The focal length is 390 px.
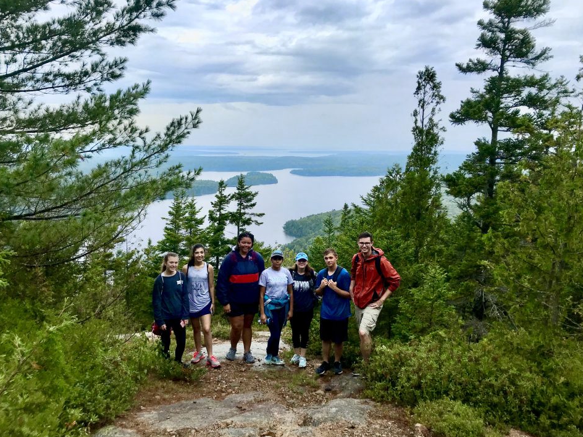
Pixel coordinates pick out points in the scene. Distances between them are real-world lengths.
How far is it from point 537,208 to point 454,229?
1013 cm

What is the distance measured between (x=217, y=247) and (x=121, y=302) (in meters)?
16.9

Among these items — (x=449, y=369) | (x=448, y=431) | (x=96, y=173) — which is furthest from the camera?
(x=96, y=173)

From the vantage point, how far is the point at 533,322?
7.51m

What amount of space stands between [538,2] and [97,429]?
76.0 feet

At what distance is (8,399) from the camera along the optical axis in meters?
2.75

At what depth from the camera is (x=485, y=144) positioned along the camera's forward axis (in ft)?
60.7

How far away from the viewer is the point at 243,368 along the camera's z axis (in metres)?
6.94

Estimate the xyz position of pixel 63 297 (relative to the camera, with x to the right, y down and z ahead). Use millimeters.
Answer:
(-3728, 1293, 6451)

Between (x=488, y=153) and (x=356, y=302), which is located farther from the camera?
(x=488, y=153)

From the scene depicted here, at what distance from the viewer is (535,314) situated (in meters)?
7.59

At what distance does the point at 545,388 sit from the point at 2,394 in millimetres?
5668

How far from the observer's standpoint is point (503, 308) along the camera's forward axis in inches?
688

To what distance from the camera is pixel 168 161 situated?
26.2 feet

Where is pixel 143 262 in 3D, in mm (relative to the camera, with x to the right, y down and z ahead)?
(-4315, 1275, 11492)

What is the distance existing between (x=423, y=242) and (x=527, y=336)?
10.9 ft

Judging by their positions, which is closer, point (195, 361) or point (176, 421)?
point (176, 421)

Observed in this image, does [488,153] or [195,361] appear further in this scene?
[488,153]

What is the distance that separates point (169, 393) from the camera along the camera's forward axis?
5653 millimetres

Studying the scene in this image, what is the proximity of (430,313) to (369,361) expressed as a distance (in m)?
1.54

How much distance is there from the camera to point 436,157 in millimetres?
10054

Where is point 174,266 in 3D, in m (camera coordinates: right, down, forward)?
(-1.85, 0.76, 6.21)

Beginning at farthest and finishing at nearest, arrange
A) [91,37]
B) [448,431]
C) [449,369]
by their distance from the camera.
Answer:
[91,37], [449,369], [448,431]
